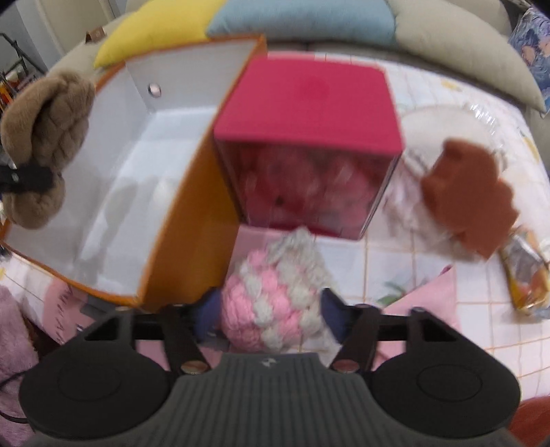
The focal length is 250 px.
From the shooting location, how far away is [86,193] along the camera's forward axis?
26.8 cm

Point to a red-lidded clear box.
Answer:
[309, 103]

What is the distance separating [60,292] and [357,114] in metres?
0.36

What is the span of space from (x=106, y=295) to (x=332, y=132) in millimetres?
155

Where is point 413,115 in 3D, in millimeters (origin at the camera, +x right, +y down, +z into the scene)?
(173, -142, 255)

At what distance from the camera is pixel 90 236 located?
269mm

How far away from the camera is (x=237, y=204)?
0.22m

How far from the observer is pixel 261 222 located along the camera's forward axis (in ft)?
0.79

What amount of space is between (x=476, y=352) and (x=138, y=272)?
27.5cm

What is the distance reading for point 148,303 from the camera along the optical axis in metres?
0.12

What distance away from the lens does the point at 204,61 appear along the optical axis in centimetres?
26.8

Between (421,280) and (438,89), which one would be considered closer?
(421,280)

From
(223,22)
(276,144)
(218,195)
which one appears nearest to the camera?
(276,144)

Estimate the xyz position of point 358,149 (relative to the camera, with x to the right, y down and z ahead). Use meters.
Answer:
(0.050, -0.047, 0.136)

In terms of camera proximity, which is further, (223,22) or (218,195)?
(223,22)

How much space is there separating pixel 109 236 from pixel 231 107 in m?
0.22

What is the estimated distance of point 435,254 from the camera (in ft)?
0.71

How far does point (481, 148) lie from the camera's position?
148 mm
